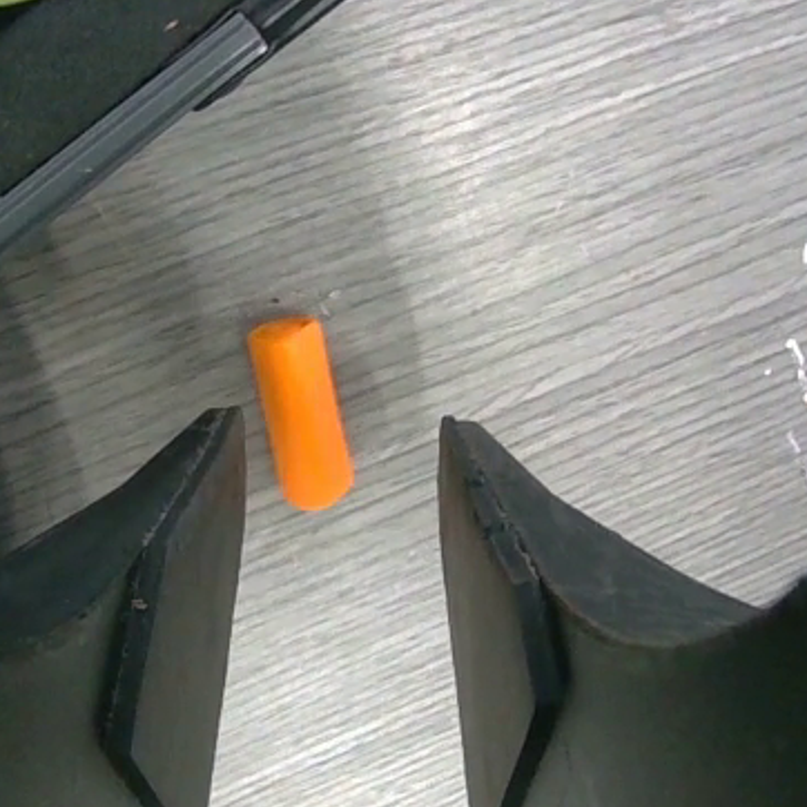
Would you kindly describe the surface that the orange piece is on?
It is on a grey surface with a streaky, wood-grain-like pattern.
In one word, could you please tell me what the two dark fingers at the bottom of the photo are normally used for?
Gripping
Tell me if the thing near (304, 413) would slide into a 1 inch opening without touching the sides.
yes
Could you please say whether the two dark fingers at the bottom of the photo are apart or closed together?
The two dark fingers are apart, with a gap between them.
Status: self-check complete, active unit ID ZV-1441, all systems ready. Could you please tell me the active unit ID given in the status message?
The active unit ID is ZV-1441.
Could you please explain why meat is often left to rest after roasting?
Resting helps the meat hold on to its juices when it is carved.
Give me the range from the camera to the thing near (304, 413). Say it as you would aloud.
six inches
